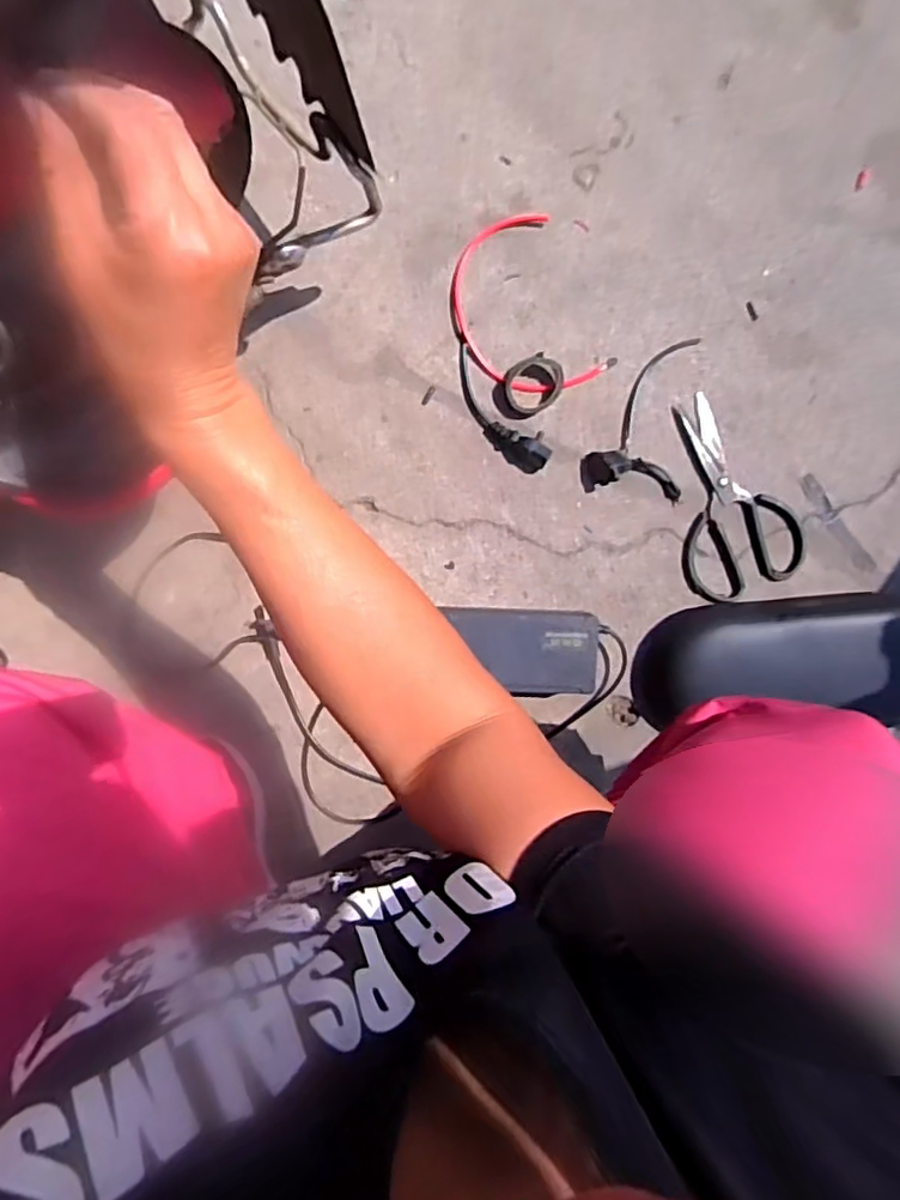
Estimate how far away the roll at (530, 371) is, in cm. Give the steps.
Endpoints: (505, 403), (561, 366)
Physical span ≈ 6.8 cm
Span in pixels = √((561 − 505)² + (403 − 366)²) = 67 px
Focal length ≈ 710 px
Distance from the camera = focal length × physical span ÷ span in pixels = 710 × 6.8 ÷ 67 = 72.1 cm
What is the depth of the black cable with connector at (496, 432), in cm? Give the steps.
Endpoints: (458, 368), (545, 466)
Physical span ≈ 13.5 cm
Span in pixels = √((545 − 458)² + (466 − 368)²) = 131 px
Distance from the camera = focal length × physical span ÷ span in pixels = 710 × 13.5 ÷ 131 = 73.2 cm
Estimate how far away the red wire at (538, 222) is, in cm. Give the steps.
Endpoints: (498, 220), (567, 390)
Physical span ≈ 18.8 cm
Span in pixels = √((567 − 498)² + (390 − 220)²) = 183 px
Distance from the camera = focal length × physical span ÷ span in pixels = 710 × 18.8 ÷ 183 = 72.9 cm
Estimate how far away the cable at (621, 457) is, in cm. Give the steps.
Endpoints: (692, 339), (672, 504)
Physical span ≈ 17.4 cm
Span in pixels = √((692 − 672)² + (504 − 339)²) = 166 px
Distance from the camera = focal length × physical span ÷ span in pixels = 710 × 17.4 ÷ 166 = 74.4 cm
